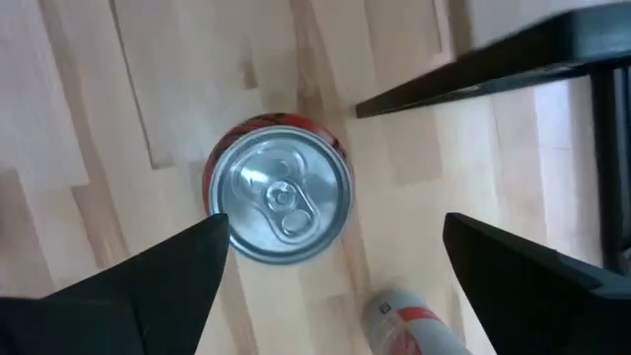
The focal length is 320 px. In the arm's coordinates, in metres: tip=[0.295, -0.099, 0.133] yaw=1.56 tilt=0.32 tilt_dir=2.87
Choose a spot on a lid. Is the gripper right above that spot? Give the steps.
Lid: at (281, 186)
Spot straight below the gripper: (337, 220)
Error right in the image ≈ -0.021 m
Error up in the image ≈ 0.014 m
Image right, in the arm's axes = (cos(yaw), sin(yaw)) = (cos(1.56), sin(1.56)) = (0.011, 1.000)
Image up, in the arm's axes = (-sin(yaw), cos(yaw)) = (-1.000, 0.011)
Move = error right * image right + error up * image up = -0.021 * (0.011, 1.000) + 0.014 * (-1.000, 0.011) = (-0.014, -0.021) m
Target = tip + move = (0.295, -0.099) + (-0.014, -0.021) = (0.281, -0.120) m
Length of the move = sqrt((-0.014)^2 + (-0.021)^2) = 0.025 m
Lined up (within 0.02 m)? 0.025 >= 0.02, so no
